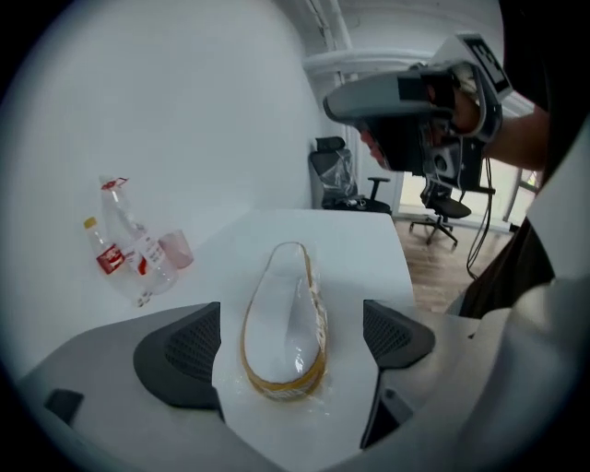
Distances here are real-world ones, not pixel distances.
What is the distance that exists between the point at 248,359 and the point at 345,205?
145.5cm

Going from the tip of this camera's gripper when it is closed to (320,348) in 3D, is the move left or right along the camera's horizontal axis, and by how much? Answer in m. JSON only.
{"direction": "right", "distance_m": 0.025}

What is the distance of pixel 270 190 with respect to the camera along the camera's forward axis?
78.6 cm

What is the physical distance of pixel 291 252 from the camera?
33.3 cm

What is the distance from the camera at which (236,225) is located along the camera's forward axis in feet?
1.73

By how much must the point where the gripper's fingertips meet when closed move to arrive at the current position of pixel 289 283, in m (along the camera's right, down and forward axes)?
(-0.020, 0.031, 0.131)

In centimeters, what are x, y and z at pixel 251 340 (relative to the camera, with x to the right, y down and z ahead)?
(-6.0, 14.1, 15.8)

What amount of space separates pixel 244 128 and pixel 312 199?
3.634 feet

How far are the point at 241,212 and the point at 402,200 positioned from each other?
2.37 meters

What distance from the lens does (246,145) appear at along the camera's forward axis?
0.55m

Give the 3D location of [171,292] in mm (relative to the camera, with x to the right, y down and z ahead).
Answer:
(-308, 141, 265)

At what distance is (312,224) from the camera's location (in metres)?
0.45

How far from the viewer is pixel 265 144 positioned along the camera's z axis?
2.223 feet

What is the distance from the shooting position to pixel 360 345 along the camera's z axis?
0.504 ft

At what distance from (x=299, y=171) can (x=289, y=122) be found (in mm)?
397

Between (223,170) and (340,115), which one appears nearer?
(340,115)

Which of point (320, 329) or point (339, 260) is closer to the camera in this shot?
point (320, 329)

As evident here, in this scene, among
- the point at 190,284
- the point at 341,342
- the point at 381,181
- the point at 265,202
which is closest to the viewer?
the point at 341,342

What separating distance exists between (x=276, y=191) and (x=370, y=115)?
31.44 inches

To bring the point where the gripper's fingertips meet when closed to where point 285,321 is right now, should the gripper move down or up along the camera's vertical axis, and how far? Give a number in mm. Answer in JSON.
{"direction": "down", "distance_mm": 68}

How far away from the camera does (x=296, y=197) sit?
113.3cm

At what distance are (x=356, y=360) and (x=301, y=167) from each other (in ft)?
4.25

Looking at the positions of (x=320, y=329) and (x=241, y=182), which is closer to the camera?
(x=320, y=329)

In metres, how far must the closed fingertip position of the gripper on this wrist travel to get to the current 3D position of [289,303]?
0.11

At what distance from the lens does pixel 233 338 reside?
0.18m

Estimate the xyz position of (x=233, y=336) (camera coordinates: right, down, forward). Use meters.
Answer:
(-0.097, 0.156, 0.180)

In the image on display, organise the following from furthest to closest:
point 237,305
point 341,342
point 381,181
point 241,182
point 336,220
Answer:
point 381,181, point 241,182, point 336,220, point 237,305, point 341,342
